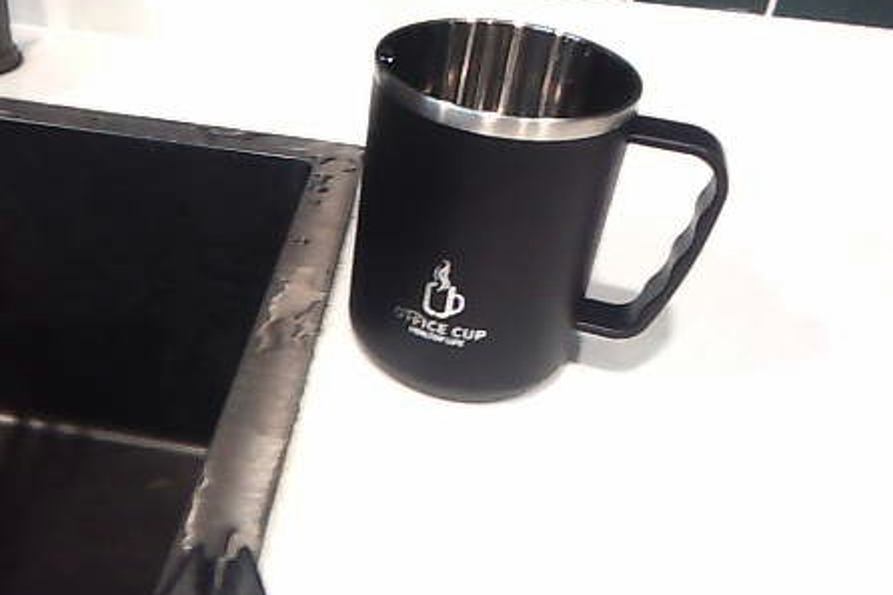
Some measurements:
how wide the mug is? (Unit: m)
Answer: 0.111
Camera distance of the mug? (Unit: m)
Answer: 0.256
